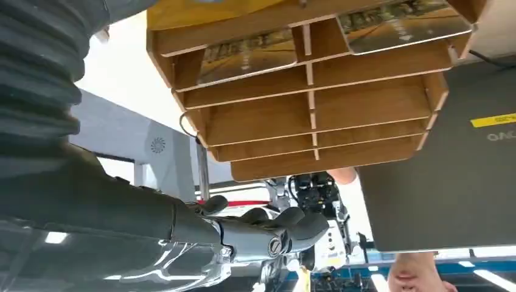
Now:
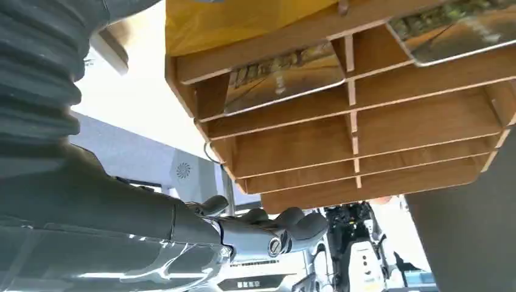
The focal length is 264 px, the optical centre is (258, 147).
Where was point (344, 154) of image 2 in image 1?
[303, 128]
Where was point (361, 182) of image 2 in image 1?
[319, 154]
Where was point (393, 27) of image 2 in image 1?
[341, 21]
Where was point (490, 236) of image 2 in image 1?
[419, 204]
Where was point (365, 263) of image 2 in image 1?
[330, 240]
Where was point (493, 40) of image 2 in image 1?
[406, 39]
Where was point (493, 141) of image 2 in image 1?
[425, 123]
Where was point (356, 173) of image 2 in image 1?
[314, 146]
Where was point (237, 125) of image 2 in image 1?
[210, 97]
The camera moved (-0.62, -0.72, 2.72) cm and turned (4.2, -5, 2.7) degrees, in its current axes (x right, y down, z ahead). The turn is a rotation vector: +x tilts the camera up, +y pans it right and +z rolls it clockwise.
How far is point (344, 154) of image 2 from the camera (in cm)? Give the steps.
Match in image 1: (303, 128)
Lens distortion: small
With the camera's turn undone = (303, 128) rotated by (-4.2, 5, -2.7) degrees = (326, 145)
Parallax in x = 326 - 344 = -18 px
Pixels from centre = 326 - 258 = 68 px
Depth = (focal length · move right - pixels from centre · move ahead) / parallax = (264 · (-0.62) - 68 · 2.72) / (-18) = (-163.68 - 184.96) / (-18) = -348.64 / (-18) = 19.4 cm
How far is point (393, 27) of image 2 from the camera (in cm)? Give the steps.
Match in image 1: (341, 21)
Lens distortion: small
With the camera's turn undone = (341, 21) rotated by (-4.2, 5, -2.7) degrees = (358, 36)
Parallax in x = 358 - 393 = -35 px
Pixels from centre = 358 - 258 = 100 px
Depth = (focal length · move right - pixels from centre · move ahead) / parallax = (264 · (-0.62) - 100 · 2.72) / (-35) = (-163.68 - 272) / (-35) = -435.68 / (-35) = 12.4 cm
